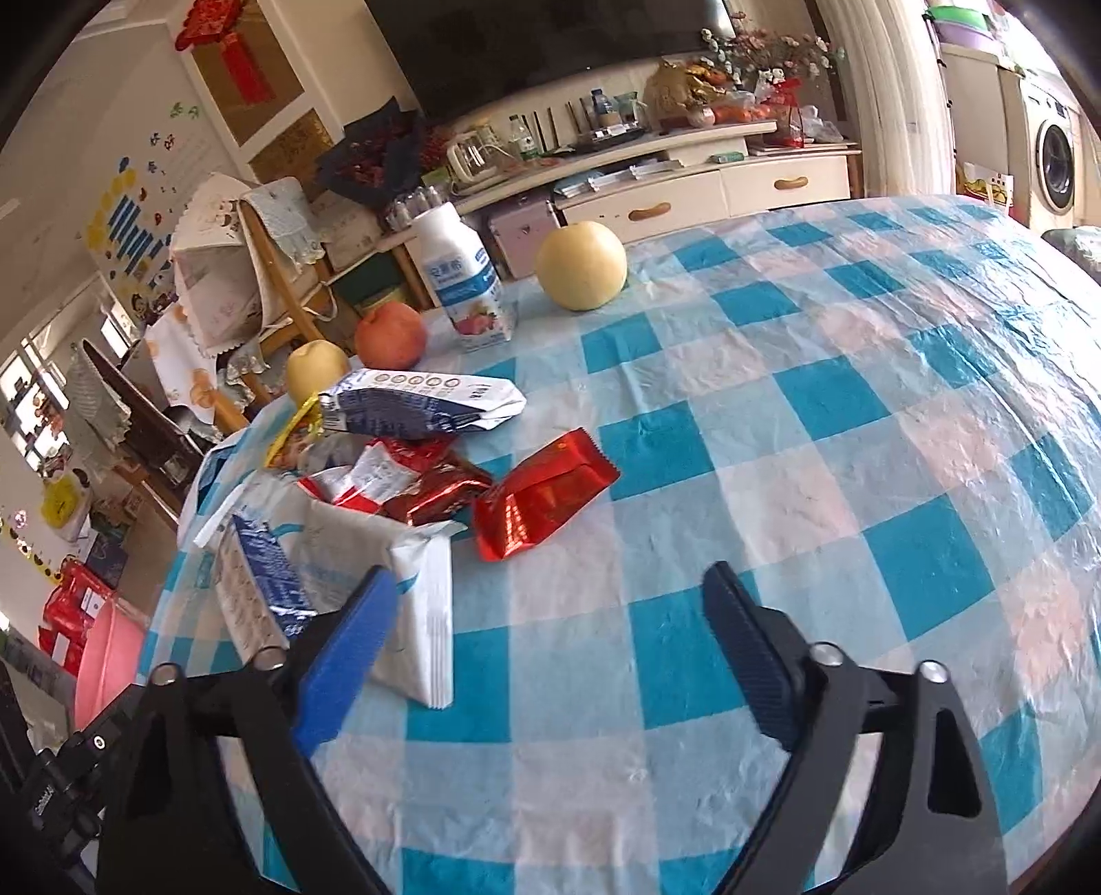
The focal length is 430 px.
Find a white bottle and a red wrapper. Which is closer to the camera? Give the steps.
White bottle: pixel (456, 265), depth ≈ 32.0 cm
Red wrapper: pixel (537, 498), depth ≈ 20.8 cm
Depths: 20.8 < 32.0
Closer to the camera: red wrapper
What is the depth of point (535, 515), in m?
0.207
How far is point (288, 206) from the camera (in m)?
1.105
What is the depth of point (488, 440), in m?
0.285
